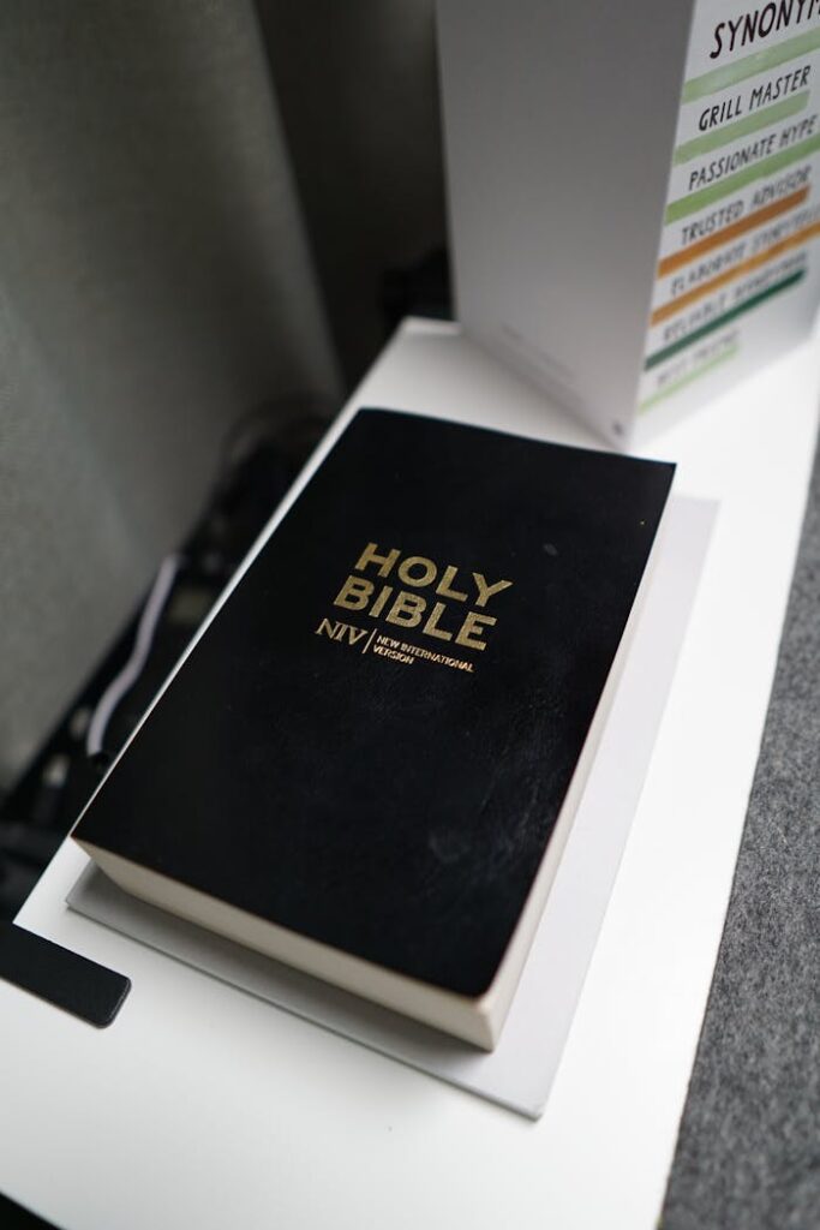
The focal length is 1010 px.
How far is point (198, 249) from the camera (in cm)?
49.0
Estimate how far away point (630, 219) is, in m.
0.372
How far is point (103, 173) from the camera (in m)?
0.431
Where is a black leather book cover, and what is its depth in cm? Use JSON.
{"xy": [395, 696], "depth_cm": 33.8}
